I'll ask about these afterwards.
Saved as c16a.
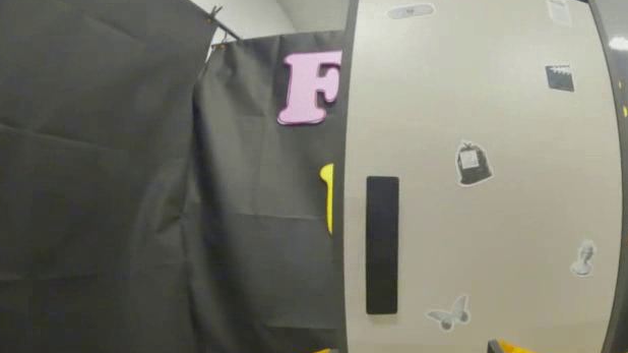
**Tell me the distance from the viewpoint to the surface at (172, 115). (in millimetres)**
1135 mm

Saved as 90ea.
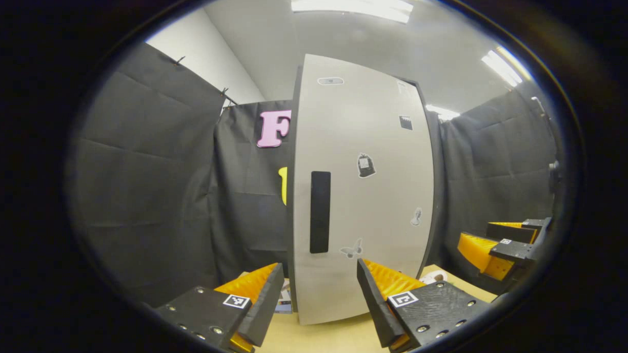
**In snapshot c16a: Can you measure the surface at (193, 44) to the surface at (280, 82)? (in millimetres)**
465 mm

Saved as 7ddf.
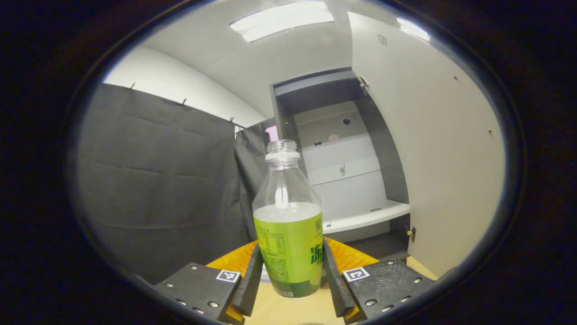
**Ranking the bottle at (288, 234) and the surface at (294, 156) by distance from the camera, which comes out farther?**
the surface at (294, 156)

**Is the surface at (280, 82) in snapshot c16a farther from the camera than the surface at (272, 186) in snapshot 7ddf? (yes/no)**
yes

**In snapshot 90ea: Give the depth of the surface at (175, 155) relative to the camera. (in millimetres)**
724 mm

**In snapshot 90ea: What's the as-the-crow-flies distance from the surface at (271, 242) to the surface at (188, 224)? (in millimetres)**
559 mm

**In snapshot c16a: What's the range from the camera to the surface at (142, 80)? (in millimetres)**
991 mm

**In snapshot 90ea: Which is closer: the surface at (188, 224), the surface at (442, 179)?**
the surface at (188, 224)

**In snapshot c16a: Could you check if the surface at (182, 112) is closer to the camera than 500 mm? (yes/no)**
no

